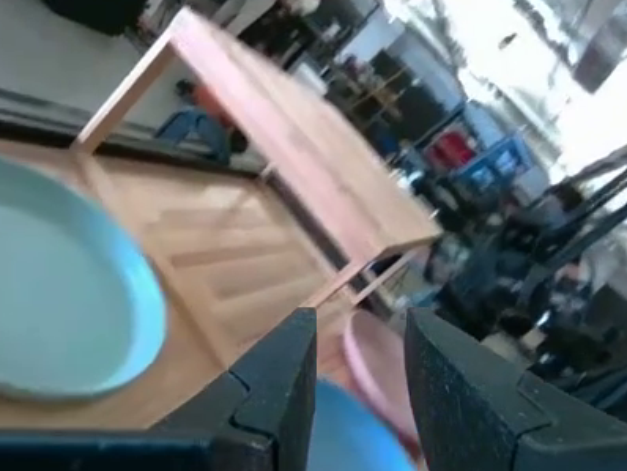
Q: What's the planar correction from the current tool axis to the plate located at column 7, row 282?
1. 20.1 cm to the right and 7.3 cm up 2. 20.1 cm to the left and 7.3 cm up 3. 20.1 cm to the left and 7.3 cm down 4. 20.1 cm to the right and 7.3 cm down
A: 3
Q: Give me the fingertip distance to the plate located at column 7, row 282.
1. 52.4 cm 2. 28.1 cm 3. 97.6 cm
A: 2
